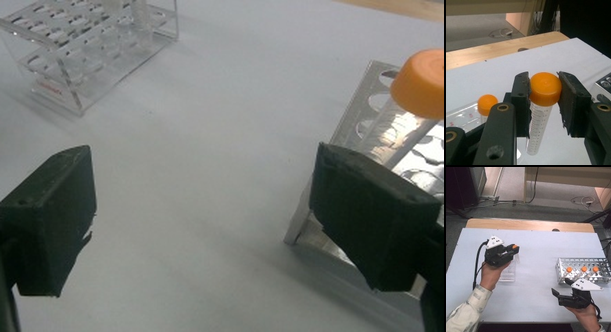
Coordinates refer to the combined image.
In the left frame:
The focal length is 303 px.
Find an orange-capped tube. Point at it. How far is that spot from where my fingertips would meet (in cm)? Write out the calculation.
Where the fingertips would meet: at (205, 183), depth ≈ 11.2 cm
Orange-capped tube: at (436, 82), depth ≈ 8.6 cm
Ahead = object depth - fingertip depth = 8.6 - 11.2 = -2.6 cm
Right of the fingertips ≈ 6.5 cm
Down from the fingertips ≈ -3.1 cm
Straight-line distance = sqrt(ahead^2 + right^2 + down^2) = sqrt((-2.6)^2 + 6.5^2 + (-3.1)^2) = 7.7 cm
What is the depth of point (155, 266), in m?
0.19
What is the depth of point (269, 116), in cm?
26.1
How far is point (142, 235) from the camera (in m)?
0.20
